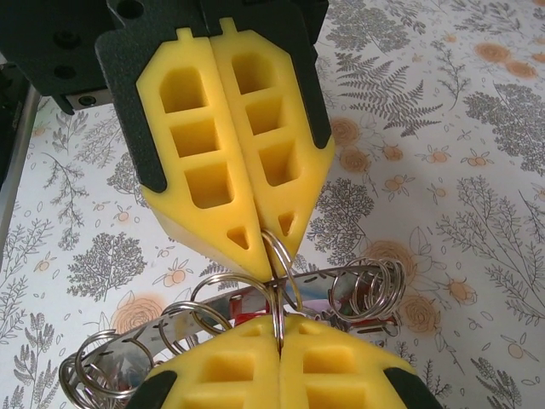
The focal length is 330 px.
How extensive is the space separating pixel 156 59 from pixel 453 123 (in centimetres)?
34.4

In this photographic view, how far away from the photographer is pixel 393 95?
1.212 feet

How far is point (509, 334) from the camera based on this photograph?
229 millimetres

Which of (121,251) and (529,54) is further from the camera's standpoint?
(529,54)

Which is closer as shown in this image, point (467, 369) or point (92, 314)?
point (467, 369)

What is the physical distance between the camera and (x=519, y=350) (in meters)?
0.223

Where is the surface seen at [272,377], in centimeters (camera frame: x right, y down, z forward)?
(-0.1, 3.2, 6.2)

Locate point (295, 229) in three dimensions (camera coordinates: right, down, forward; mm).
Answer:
(5, 7, 87)

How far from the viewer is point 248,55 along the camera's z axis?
8.4 centimetres

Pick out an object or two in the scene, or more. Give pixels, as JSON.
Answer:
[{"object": "keyring", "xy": [281, 256]}]

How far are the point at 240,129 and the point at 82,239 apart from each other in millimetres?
258

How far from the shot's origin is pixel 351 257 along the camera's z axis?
26.5 centimetres

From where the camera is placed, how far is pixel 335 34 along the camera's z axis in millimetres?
439

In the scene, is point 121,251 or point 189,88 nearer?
point 189,88

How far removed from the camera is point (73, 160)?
0.333m

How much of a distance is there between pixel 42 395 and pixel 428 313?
271mm

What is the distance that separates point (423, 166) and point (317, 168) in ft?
0.853

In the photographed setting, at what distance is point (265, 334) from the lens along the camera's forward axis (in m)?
0.078
